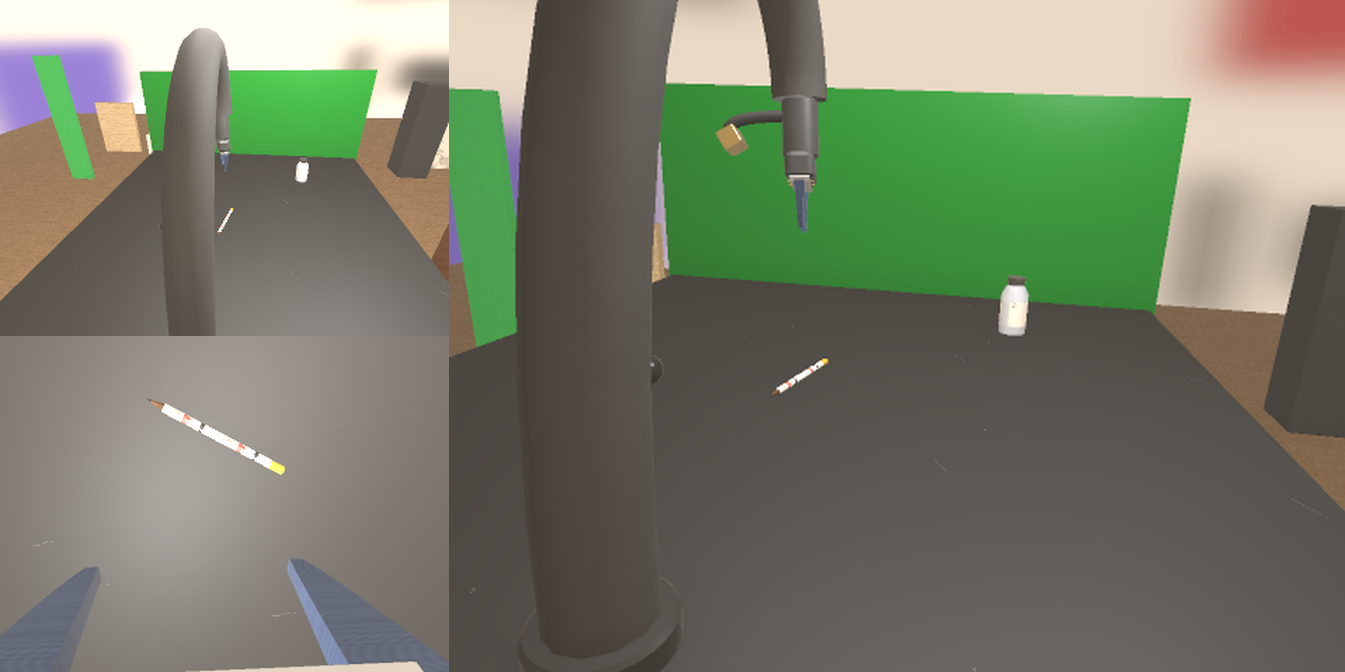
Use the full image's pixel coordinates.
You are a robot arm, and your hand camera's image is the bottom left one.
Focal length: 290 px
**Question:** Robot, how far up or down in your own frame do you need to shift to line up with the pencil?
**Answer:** up: 0.9 centimeters

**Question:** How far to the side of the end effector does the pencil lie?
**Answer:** right: 2.8 centimeters

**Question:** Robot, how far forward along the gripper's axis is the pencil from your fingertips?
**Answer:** around 18.7 centimeters

